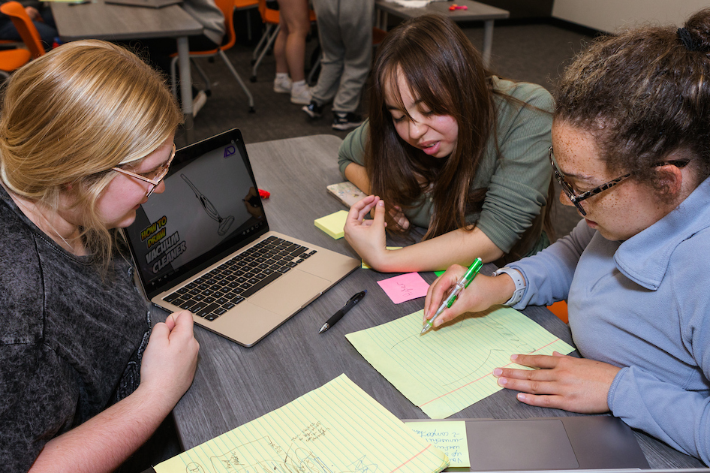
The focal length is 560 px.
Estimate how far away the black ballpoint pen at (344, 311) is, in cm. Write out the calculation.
Edges: (319, 333), (364, 290)
Actual size across the line of sight ~ 11.6 cm
Apparent size = sqrt((364 - 319)**2 + (333 - 290)**2) = 62 px
Distance from the camera = focal length * actual size / apparent size = 560 * 11.6 / 62 = 104.8 cm
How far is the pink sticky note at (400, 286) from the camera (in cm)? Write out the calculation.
Edges: (377, 281), (429, 286)
Actual size across the line of sight ~ 10.6 cm
Apparent size = sqrt((429 - 377)**2 + (286 - 281)**2) = 52 px
Distance from the camera = focal length * actual size / apparent size = 560 * 10.6 / 52 = 114.2 cm
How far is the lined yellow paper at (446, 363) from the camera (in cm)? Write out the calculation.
Edges: (346, 336), (573, 350)
Actual size across the line of sight ~ 39.2 cm
Apparent size = sqrt((573 - 346)**2 + (350 - 336)**2) = 227 px
Distance from the camera = focal length * actual size / apparent size = 560 * 39.2 / 227 = 96.7 cm
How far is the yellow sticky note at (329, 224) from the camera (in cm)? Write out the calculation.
Edges: (314, 222), (345, 222)
Actual size across the line of sight ~ 7.5 cm
Apparent size = 345 - 314 = 31 px
Distance from the camera = focal length * actual size / apparent size = 560 * 7.5 / 31 = 135.5 cm
